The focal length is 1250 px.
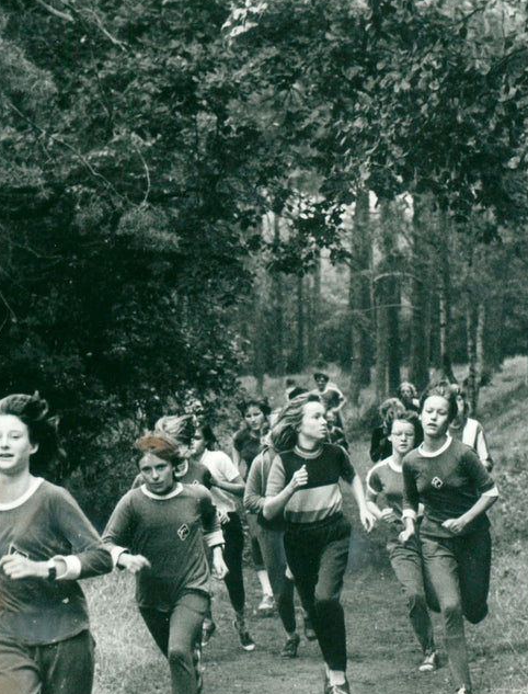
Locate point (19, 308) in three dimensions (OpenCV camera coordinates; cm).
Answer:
(-164, -26, 835)

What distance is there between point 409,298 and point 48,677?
976 cm

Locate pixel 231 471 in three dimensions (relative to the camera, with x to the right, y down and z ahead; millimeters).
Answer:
(-284, 1098, 10999)

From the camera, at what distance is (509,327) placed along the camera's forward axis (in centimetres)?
987

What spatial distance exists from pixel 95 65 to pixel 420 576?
4.56 metres

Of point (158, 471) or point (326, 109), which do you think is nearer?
point (158, 471)

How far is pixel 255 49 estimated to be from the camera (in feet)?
31.7

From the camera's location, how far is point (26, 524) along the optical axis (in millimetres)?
5713

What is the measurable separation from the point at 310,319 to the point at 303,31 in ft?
32.2

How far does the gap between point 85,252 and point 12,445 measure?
2951mm

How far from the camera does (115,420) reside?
807cm

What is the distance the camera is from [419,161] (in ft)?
30.3

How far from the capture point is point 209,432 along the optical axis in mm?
11494

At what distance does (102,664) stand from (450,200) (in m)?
4.30

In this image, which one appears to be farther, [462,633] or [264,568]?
[264,568]

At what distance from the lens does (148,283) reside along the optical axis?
8824 millimetres

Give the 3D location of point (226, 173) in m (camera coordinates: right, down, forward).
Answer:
(-0.29, -1.31, 9.52)

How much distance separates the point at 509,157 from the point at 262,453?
375 cm

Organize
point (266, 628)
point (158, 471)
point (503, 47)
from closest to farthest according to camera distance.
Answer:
1. point (158, 471)
2. point (503, 47)
3. point (266, 628)

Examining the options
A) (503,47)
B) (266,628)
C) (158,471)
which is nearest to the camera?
(158,471)

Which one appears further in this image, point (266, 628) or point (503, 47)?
point (266, 628)

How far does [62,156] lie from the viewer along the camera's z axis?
8.31 metres

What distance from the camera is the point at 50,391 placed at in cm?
710
